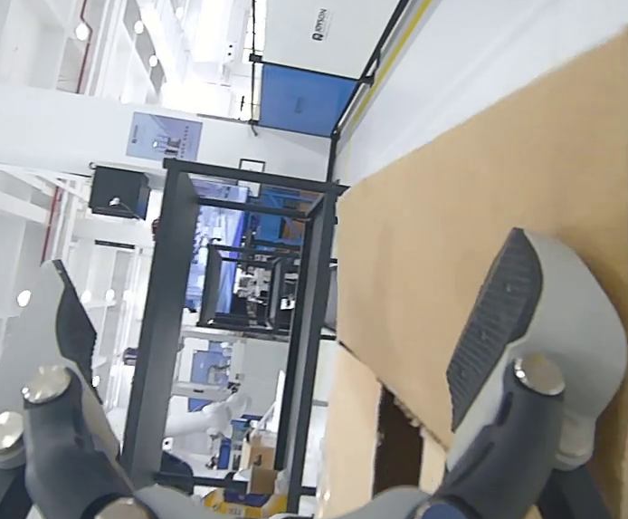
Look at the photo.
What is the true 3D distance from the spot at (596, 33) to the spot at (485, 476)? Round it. 159 cm
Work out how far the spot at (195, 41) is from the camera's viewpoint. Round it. 552 cm
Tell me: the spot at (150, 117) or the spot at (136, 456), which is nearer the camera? The spot at (136, 456)
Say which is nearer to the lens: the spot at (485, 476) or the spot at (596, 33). The spot at (485, 476)
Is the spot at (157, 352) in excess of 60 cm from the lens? Yes
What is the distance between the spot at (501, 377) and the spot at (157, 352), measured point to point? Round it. 88 cm
